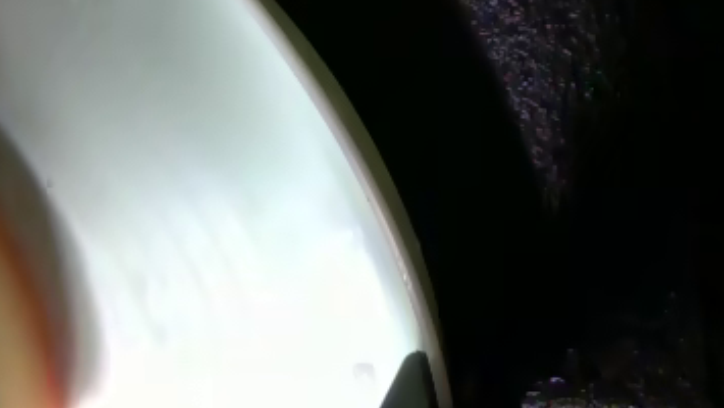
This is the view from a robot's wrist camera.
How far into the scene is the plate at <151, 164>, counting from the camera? The depth is 0.108 metres.
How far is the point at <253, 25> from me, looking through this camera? It's 0.093 metres away.
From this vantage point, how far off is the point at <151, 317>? 0.117 metres.
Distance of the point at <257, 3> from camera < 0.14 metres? yes
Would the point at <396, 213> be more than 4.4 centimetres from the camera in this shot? yes
